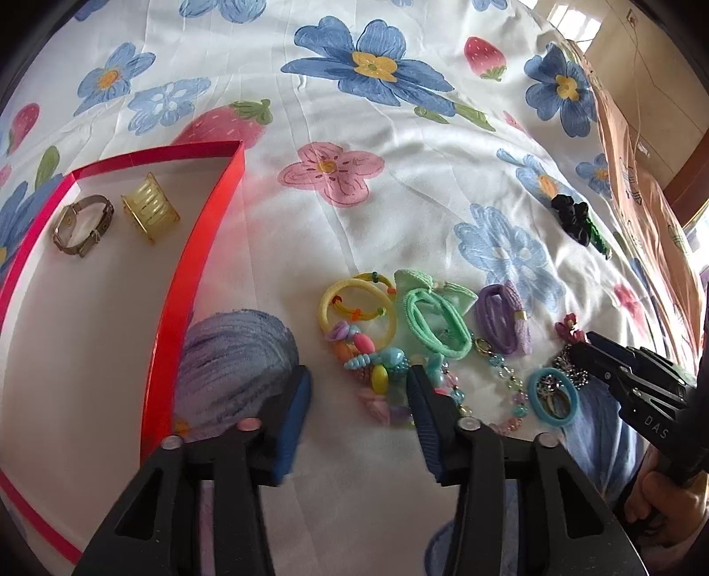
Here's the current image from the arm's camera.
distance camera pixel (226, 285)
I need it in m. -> Approx. 0.135 m.
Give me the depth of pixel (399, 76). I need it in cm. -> Approx. 32.4 cm.
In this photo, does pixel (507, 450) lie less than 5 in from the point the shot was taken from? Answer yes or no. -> Yes.
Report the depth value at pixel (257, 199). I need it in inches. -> Approx. 6.6 in.
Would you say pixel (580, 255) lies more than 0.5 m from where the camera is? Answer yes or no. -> No.
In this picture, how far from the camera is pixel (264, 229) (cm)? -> Approx. 15.7 cm.
